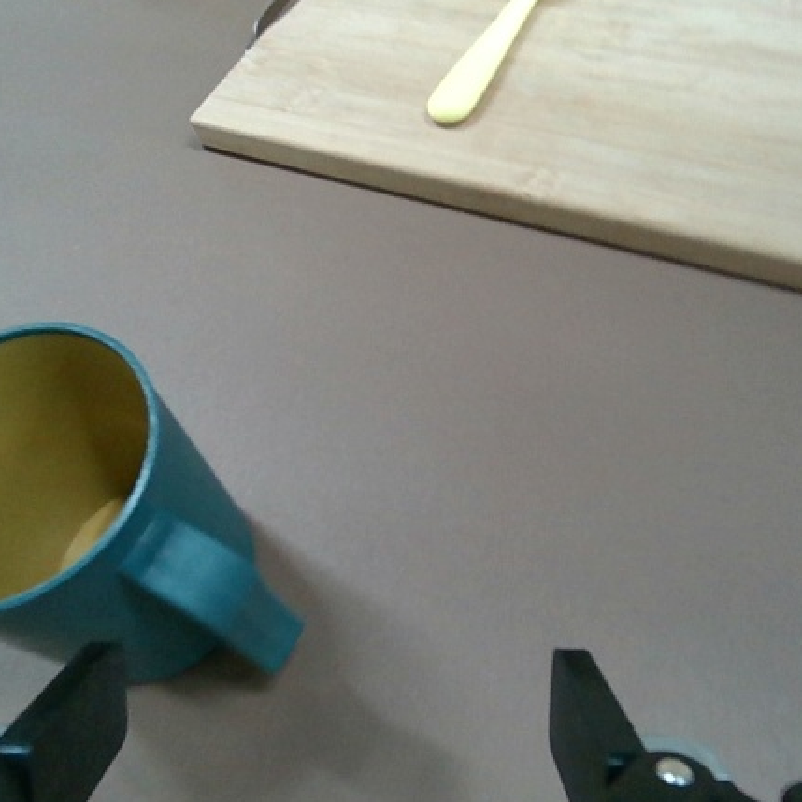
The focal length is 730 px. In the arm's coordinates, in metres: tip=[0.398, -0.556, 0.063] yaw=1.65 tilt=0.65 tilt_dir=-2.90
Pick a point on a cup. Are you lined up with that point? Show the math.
Cup: at (42, 500)
Where the gripper would land if lowered straight down: (382, 733)
Offset right in the picture ≈ -0.113 m
Offset up in the picture ≈ 0.073 m
Picture right, in the arm's axes = (cos(yaw), sin(yaw)) = (cos(1.65), sin(1.65)) = (-0.079, 0.997)
Picture up, in the arm's axes = (-sin(yaw), cos(yaw)) = (-0.997, -0.079)
Move = offset right * picture right + offset up * picture up = -0.113 * (-0.079, 0.997) + 0.073 * (-0.997, -0.079) = (-0.064, -0.118) m
New position = tip + move = (0.398, -0.556) + (-0.064, -0.118) = (0.334, -0.674) m
Distance to move = sqrt((-0.064)^2 + (-0.118)^2) = 0.134 m
Lined up (within 0.02 m)? 0.134 >= 0.02, so no
